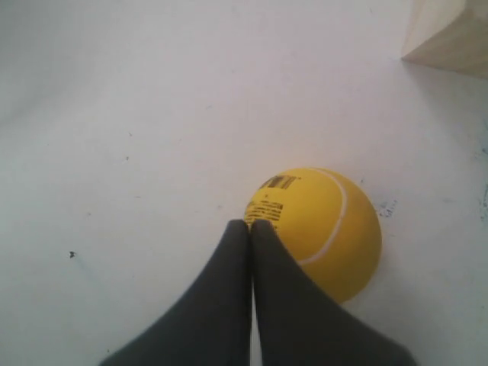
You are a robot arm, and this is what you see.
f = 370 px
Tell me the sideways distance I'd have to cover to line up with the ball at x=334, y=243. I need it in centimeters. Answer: Right 3.4cm.
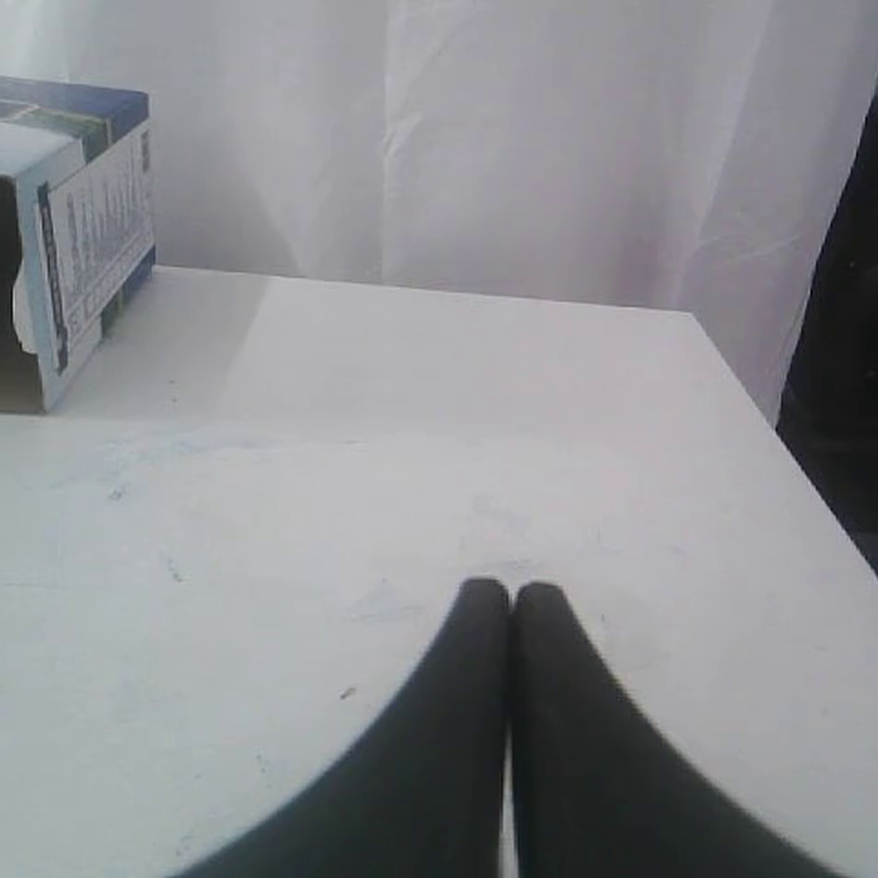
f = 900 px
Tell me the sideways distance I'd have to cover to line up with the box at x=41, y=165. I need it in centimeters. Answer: Left 23.5cm.
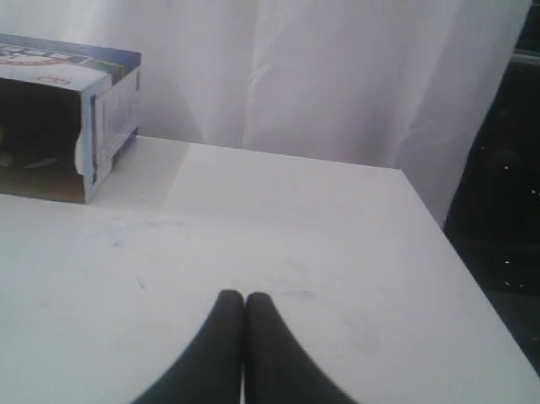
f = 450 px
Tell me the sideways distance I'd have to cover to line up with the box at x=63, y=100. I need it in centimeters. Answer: Left 18.1cm.
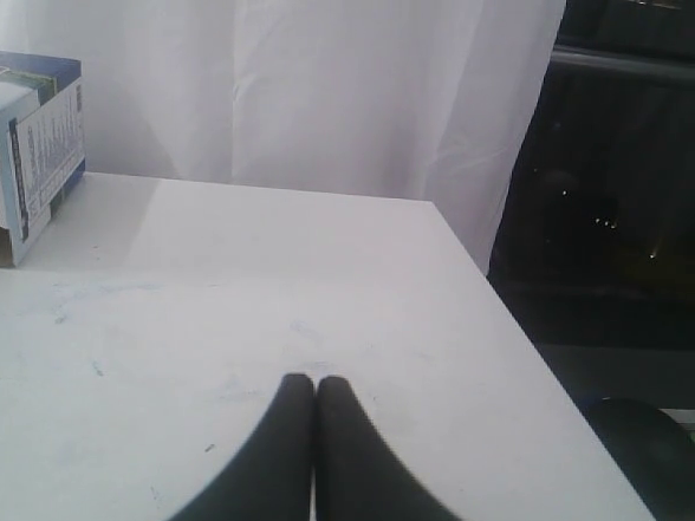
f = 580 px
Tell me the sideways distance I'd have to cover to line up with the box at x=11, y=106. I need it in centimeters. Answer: Left 23.5cm.
